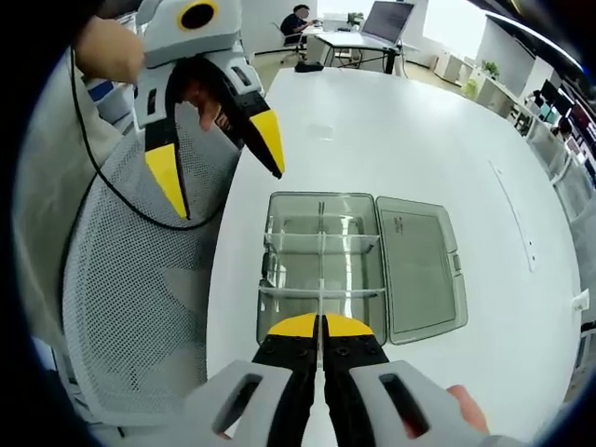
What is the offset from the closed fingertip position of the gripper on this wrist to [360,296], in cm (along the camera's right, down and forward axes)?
(4.0, 1.9, 6.8)

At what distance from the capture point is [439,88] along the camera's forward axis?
53.1 centimetres

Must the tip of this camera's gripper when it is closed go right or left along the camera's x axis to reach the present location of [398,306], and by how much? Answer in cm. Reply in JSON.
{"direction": "right", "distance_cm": 7.9}

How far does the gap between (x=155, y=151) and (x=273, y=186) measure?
0.658 feet

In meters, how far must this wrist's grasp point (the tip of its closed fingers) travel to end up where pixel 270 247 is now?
0.095

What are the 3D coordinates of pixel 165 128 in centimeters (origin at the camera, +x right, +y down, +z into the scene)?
(-9.4, -6.3, 8.7)

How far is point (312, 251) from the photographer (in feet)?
0.751

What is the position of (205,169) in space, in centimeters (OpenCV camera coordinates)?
(-16.7, -8.8, 26.6)

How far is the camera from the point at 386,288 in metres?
0.169

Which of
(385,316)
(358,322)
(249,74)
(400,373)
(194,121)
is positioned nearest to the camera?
(400,373)

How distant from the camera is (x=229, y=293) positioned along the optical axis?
21.1 cm

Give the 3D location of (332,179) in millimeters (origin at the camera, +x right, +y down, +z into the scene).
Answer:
(30, -70, 286)

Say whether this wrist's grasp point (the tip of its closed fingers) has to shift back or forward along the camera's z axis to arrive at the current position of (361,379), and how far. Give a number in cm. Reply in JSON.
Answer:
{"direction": "back", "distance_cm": 8.0}

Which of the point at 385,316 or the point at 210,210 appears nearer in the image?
the point at 385,316

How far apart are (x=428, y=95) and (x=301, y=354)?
2.510 feet

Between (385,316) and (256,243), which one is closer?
(385,316)

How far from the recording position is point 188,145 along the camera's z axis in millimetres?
233

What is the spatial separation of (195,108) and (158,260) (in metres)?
0.229

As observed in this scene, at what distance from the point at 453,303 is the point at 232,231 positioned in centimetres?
30.1

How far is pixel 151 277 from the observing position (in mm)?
170

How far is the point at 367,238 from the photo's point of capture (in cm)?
19.2

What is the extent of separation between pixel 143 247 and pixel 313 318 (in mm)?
217

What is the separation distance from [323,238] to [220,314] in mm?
152

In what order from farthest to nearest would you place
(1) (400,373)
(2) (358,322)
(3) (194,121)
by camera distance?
(3) (194,121)
(2) (358,322)
(1) (400,373)

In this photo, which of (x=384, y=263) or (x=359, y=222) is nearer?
(x=384, y=263)

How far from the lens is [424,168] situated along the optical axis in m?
0.301

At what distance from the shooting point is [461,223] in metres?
0.249
